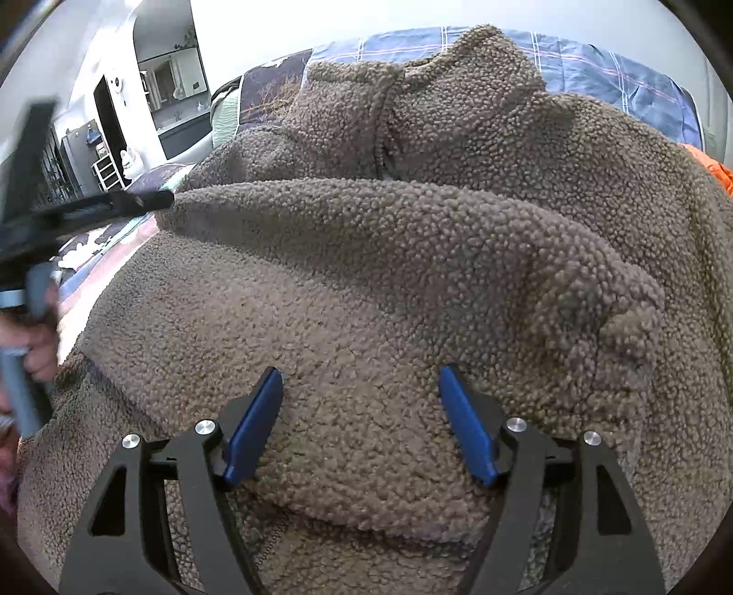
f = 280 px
The brown fleece jacket at (367, 283) lies at roughly 14.3 centimeters from the camera.
From where the picture was taken, the surface at (339, 519) is about 7.3 centimeters away.
The estimated depth of the surface at (149, 194) from the camera is 15.8 centimeters.
The camera is separated from the surface at (501, 433) by 6.9 centimeters.
Judging by eye, the surface at (221, 77) is 114.0 centimeters from the camera.
Going straight from the surface at (205, 118) to the brown fleece jacket at (367, 283) covers 340.9 centimeters.
